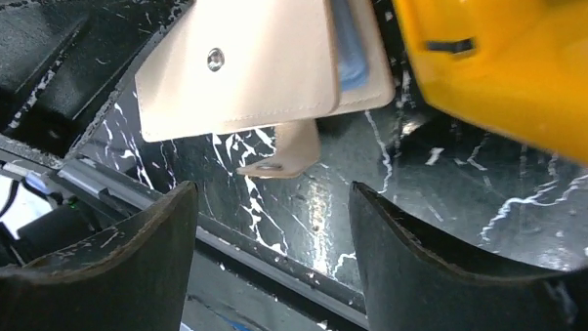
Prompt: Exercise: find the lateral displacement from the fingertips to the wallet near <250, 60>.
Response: left by 0.3 inches

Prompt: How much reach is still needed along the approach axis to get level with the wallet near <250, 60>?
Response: 1.0 inches

